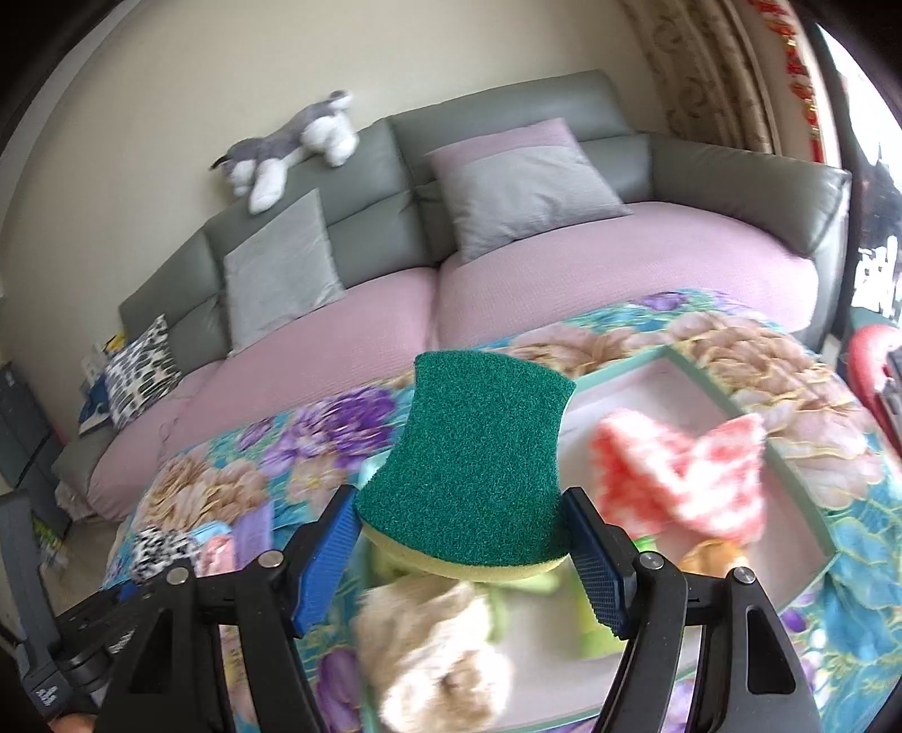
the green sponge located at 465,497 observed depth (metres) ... 0.109
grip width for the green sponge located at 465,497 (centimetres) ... 5.9
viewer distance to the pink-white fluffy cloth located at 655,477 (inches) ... 6.4
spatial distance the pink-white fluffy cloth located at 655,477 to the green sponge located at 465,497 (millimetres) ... 120
